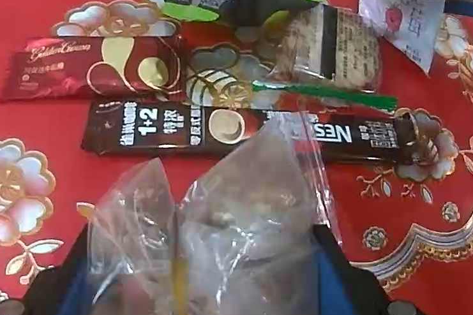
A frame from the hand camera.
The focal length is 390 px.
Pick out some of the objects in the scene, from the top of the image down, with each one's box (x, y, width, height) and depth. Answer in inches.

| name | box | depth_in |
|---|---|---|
| red snack packet | [1, 36, 182, 65] | 6.4 |
| black coffee stick packet | [81, 101, 349, 63] | 6.0 |

